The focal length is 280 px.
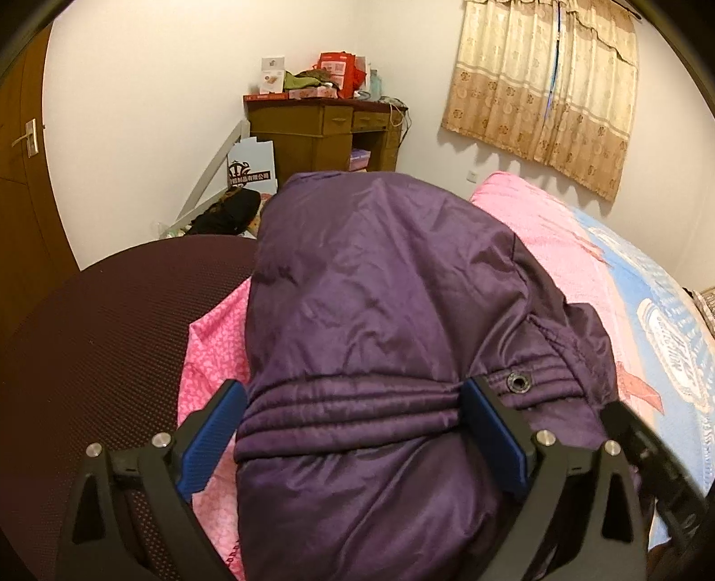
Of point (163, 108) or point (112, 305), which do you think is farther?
point (163, 108)

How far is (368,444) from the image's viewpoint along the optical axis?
0.084 metres

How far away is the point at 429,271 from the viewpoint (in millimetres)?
122

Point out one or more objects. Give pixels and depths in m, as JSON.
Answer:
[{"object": "pink bed", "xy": [551, 251], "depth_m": 0.460}, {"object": "purple jacket", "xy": [379, 340], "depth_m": 0.104}]

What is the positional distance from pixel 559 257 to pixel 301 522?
1.941 feet

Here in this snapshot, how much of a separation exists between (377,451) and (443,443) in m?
0.025

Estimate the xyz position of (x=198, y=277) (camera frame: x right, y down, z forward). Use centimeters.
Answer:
(-16.0, -1.5, 24.5)

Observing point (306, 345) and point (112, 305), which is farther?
point (112, 305)

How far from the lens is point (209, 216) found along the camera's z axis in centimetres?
121.7

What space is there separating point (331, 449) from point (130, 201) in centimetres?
146.4

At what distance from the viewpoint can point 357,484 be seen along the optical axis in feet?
0.242

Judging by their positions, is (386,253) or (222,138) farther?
(222,138)

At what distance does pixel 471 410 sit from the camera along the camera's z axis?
0.290 feet

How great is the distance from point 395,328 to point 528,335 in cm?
6.9

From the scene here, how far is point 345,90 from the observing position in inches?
61.98

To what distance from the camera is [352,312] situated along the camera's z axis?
108 millimetres

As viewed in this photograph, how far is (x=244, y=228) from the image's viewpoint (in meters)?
1.294

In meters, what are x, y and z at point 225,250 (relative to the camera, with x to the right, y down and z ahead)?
(-0.148, -0.047, 0.284)
